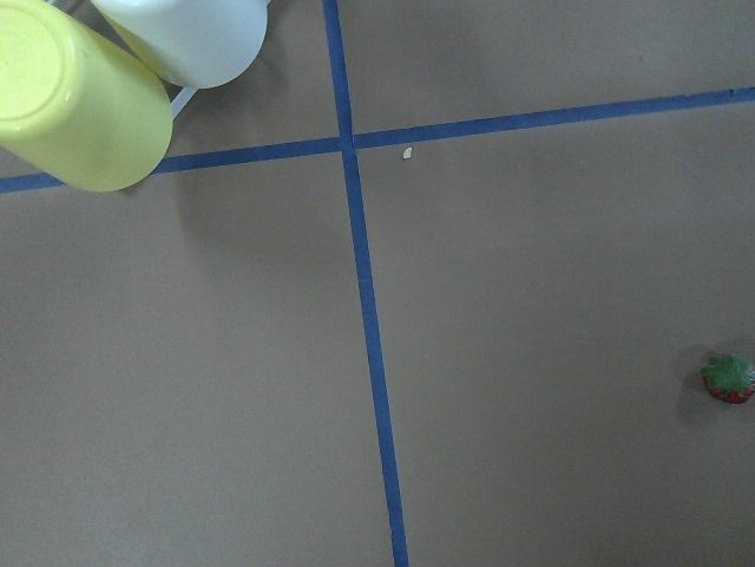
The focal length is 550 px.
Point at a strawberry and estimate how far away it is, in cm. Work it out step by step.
Location: (729, 375)
Edge pixels: (727, 354), (727, 401)
Apparent size = 401 - 354 = 47 px
Physical size ~ 3.0 cm
Distance from the camera = focal length * physical size / apparent size = 550 * 3.0 / 47 = 35.1 cm
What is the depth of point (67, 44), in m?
0.206
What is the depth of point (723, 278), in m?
0.374
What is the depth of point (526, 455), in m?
0.374
